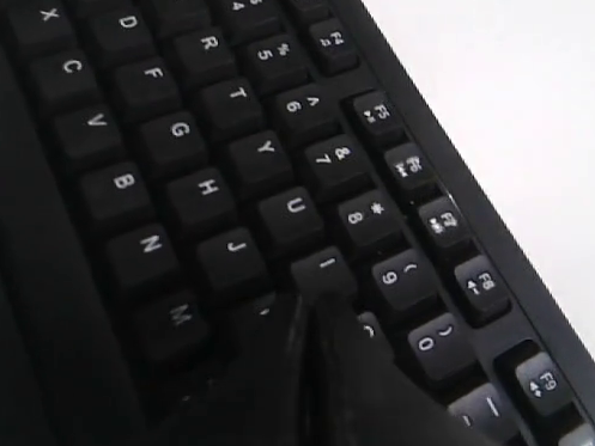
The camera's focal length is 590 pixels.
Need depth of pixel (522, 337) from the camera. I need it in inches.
Approximately 6.2 in.

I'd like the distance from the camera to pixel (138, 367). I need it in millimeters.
It's about 137 mm away.

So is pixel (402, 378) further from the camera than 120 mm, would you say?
no

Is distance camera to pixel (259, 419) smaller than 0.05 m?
no

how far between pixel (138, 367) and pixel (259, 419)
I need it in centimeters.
The distance is about 7.5 cm.

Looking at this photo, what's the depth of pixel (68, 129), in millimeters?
The camera is 154 mm from pixel (68, 129).

